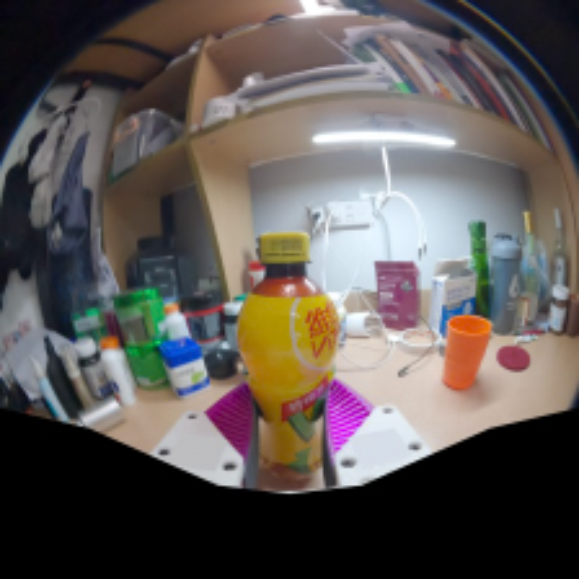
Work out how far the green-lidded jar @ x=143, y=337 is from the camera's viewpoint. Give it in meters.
I'd estimate 0.303 meters.
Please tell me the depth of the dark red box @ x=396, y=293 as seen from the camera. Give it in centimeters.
Depth: 47.0 centimeters.
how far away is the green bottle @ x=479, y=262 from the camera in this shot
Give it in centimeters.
It's 39.2 centimeters away.
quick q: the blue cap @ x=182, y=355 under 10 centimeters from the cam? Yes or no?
No
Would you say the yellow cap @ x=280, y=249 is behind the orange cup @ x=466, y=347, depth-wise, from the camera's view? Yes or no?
No
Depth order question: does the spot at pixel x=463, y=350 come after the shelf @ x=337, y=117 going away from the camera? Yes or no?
No
